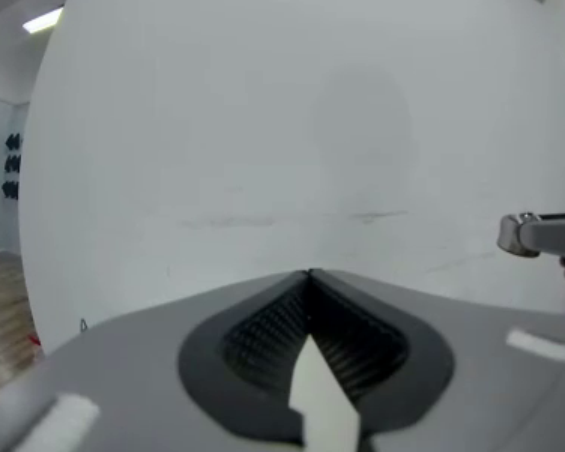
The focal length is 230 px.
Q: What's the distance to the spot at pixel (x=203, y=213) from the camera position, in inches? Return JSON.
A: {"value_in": 18.5}
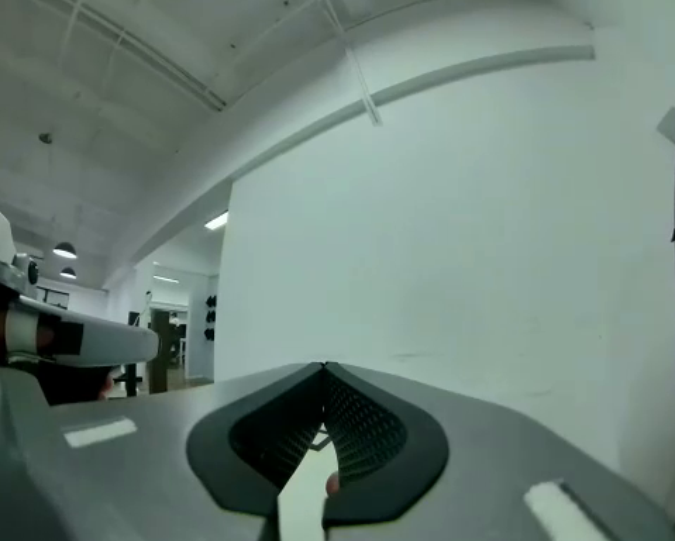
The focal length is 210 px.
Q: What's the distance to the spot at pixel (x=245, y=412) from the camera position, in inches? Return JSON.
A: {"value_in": 2.5}
